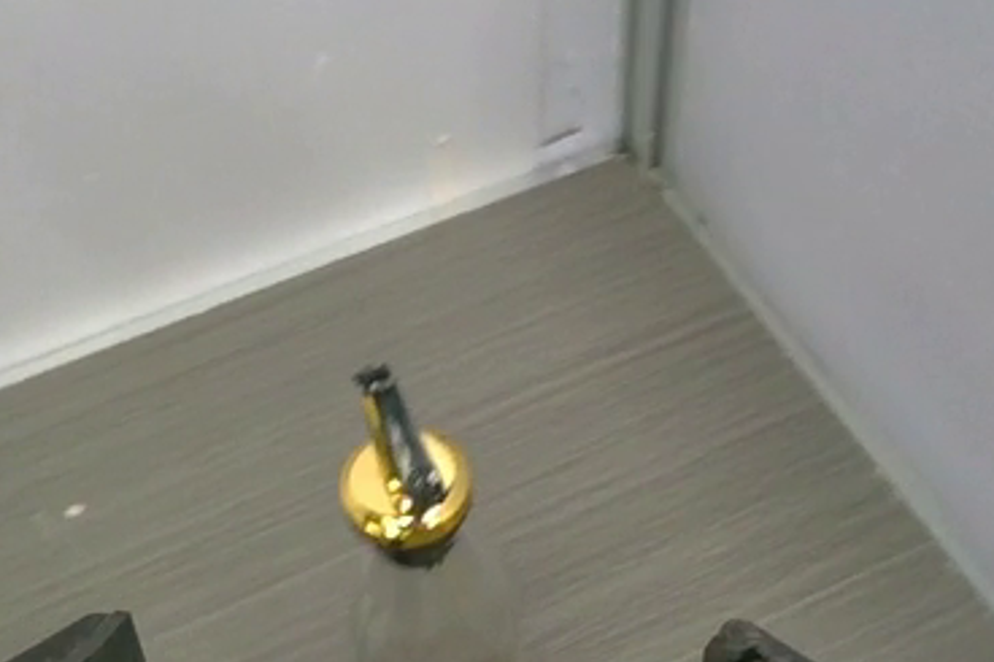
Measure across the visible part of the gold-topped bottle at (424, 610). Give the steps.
Actual size ≈ 4.8 cm
Endpoints: (355, 617), (511, 602)
Size in pixels = √((511 - 355)² + (617 - 602)²) = 157 px
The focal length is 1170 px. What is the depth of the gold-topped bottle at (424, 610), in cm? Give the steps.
Depth = focal length × actual size / size in pixels = 1170 × 4.8 / 157 = 35.8 cm
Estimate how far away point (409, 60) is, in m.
0.66
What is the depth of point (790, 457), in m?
0.61
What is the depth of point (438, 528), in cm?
30.3
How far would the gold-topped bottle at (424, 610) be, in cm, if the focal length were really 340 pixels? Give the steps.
Depth = focal length × actual size / size in pixels = 340 × 4.8 / 157 = 10.4 cm
